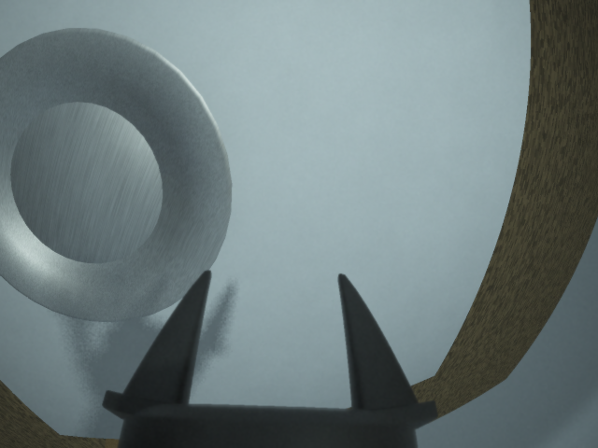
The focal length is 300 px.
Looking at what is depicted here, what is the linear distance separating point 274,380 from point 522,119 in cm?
42.4

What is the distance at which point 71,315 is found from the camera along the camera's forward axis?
0.625ft

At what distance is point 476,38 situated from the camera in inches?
7.92

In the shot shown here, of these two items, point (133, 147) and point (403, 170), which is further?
point (403, 170)

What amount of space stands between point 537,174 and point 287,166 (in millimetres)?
2305

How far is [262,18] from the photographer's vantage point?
0.159m

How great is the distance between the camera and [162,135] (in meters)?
0.169

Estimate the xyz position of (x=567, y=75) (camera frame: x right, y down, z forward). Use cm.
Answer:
(199.6, -105.5, 137.6)

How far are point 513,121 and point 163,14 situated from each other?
0.336 meters

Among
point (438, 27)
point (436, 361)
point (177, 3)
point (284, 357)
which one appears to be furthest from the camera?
point (436, 361)

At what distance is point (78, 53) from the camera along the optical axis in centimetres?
12.0

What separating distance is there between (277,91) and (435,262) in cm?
24.7

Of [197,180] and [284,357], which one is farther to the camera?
[284,357]

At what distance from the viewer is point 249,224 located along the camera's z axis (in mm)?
226

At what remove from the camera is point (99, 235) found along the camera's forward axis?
0.620 ft

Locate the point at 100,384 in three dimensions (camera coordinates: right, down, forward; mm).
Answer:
(-235, 197, 270)

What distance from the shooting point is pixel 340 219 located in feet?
0.811
